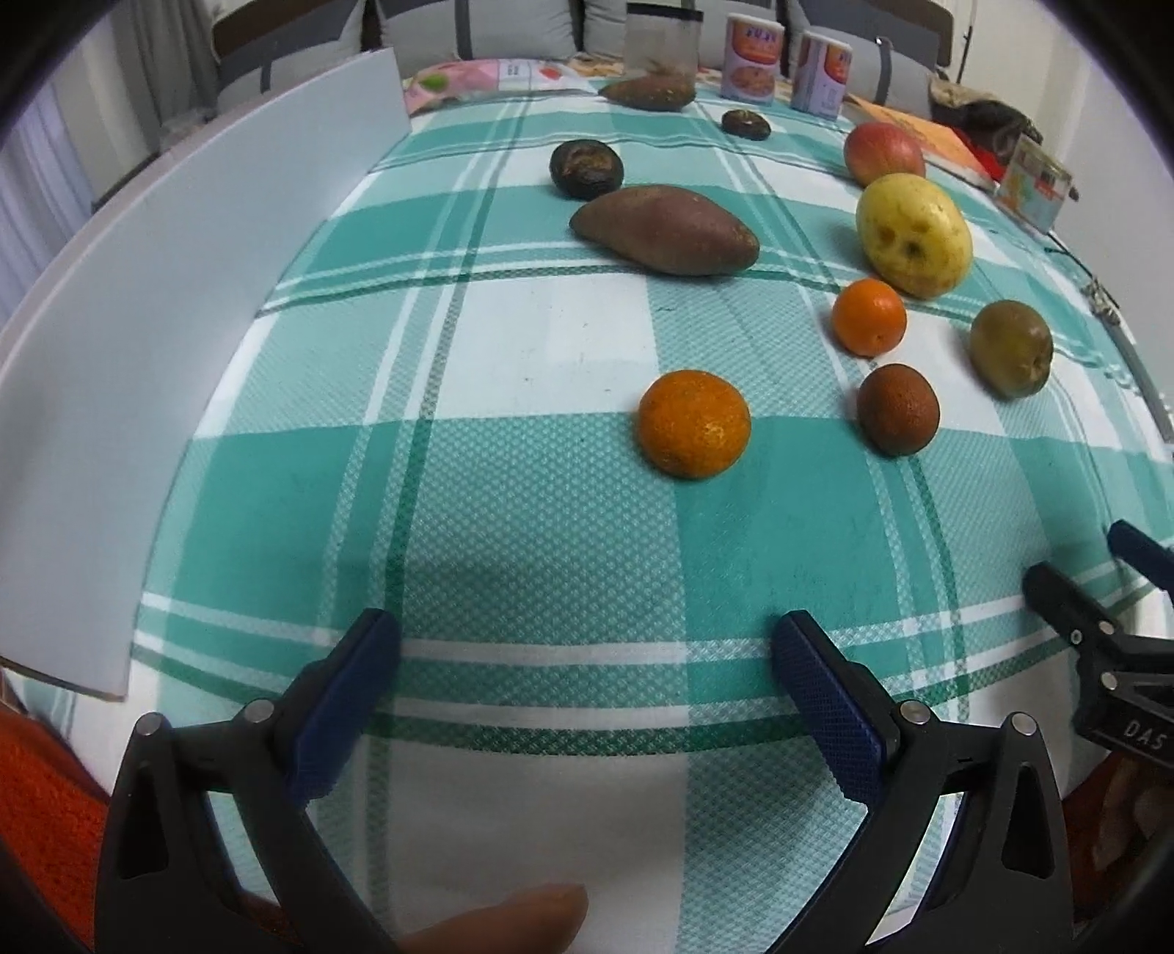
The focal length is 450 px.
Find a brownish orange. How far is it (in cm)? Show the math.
Location: (690, 419)
Edges: (637, 415), (749, 433)
Apparent size = sqrt((749 - 637)^2 + (433 - 415)^2) = 113 px
Real size: about 3.2 cm
Depth = focal length * real size / apparent size = 450 * 3.2 / 113 = 12.7 cm
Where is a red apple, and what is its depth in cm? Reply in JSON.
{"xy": [878, 150], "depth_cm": 20.5}
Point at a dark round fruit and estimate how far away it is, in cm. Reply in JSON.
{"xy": [585, 166], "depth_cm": 19.9}
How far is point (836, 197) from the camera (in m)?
0.23
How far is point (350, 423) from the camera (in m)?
0.14
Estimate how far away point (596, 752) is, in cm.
9.6
